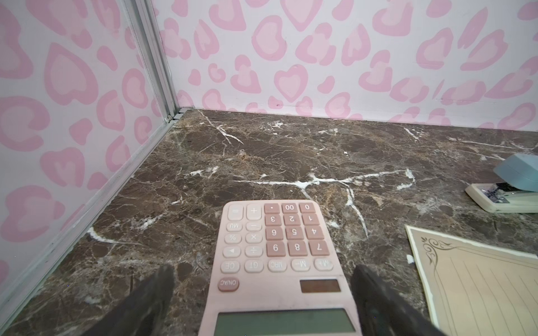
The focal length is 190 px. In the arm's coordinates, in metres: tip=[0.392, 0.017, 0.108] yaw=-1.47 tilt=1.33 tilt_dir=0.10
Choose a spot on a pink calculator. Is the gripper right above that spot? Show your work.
Pink calculator: pixel (279, 288)
Where the gripper would land: (258, 316)
Offset right in the picture ≈ 0.017 m
Offset up in the picture ≈ 0.019 m
Picture right, in the arm's axes = (cos(yaw), sin(yaw)) = (cos(-1.47), sin(-1.47)) = (0.101, -0.995)
Picture up, in the arm's axes = (-sin(yaw), cos(yaw)) = (0.995, 0.101)
Move = offset right × picture right + offset up × picture up = 0.017 × (0.101, -0.995) + 0.019 × (0.995, 0.101) = (0.021, -0.015) m
New position = tip + move = (0.392, 0.017) + (0.021, -0.015) = (0.413, 0.002) m
Length of the move = √(0.021² + (-0.015)²) = 0.026 m
Lined up (within 0.02 m)? 0.026 ≥ 0.02, so no
